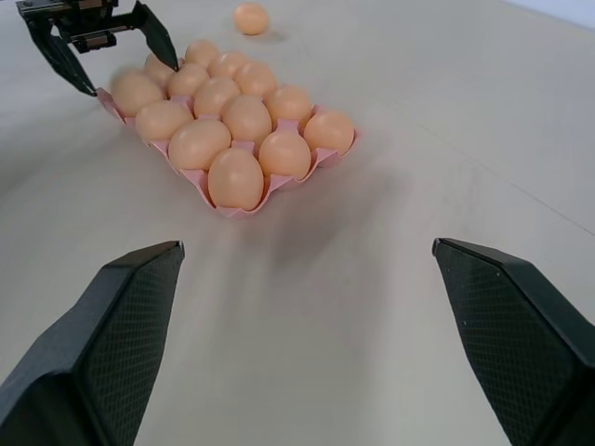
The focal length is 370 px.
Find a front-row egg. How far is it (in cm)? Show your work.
Position in the image: (284, 153)
Opposite edges: (260, 150), (310, 157)
Span in the image = √((310 - 260)² + (157 - 150)²) = 50 px
True span ≈ 3.8 cm
Distance from the camera = focal length × true span / span in the image = 370 × 3.8 / 50 = 28.1 cm
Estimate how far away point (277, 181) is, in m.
0.263
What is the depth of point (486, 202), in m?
0.285
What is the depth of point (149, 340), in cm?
7.7
